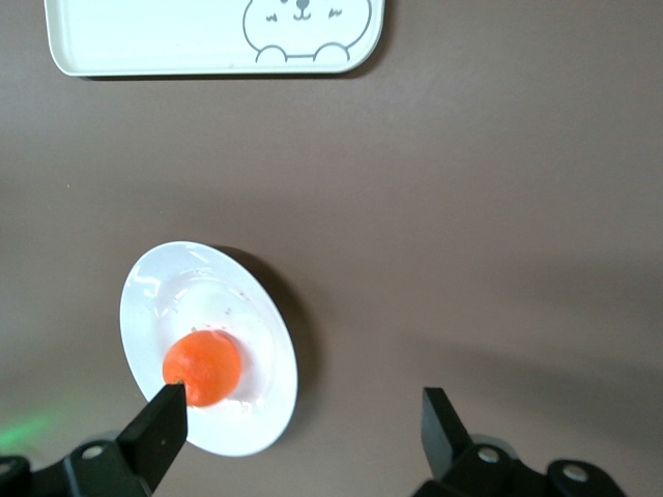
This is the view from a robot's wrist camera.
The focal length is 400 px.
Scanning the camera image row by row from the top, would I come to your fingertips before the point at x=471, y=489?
yes
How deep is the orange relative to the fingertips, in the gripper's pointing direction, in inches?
8.0
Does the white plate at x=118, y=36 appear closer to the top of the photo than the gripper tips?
yes
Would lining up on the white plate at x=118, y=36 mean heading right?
no
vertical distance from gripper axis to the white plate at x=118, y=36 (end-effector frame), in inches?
9.7 up
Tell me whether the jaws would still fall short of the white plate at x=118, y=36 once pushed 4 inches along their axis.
yes
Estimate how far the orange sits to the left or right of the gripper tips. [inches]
4.3 left
